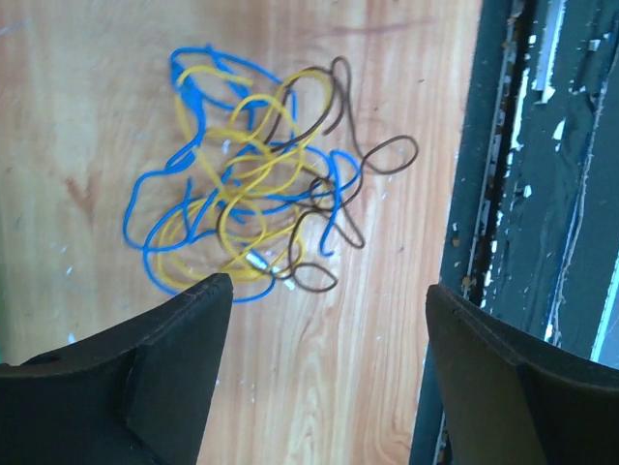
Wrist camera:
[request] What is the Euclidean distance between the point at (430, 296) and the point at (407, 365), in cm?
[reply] Approximately 15.8 centimetres.
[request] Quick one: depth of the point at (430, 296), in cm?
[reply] That's 14.1 centimetres.
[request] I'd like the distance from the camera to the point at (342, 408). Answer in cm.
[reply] Roughly 27.4 centimetres from the viewpoint.
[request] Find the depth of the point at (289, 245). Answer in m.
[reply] Maybe 0.235 metres.
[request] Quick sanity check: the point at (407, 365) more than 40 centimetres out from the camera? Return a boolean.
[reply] False
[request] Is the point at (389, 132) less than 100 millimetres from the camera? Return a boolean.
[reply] False
